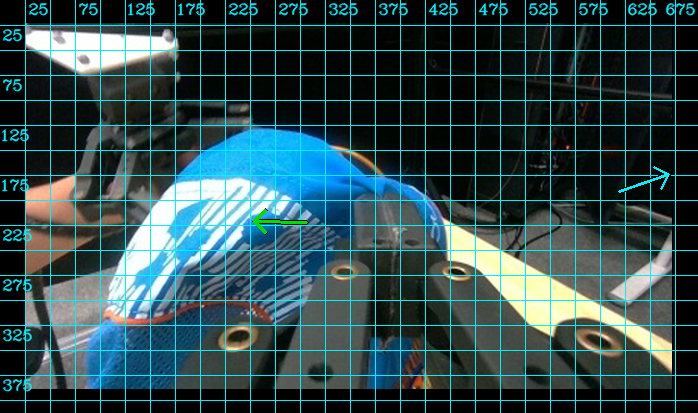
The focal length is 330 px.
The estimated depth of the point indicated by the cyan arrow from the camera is 60.8 inches.
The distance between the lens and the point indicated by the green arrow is 3.8 inches.
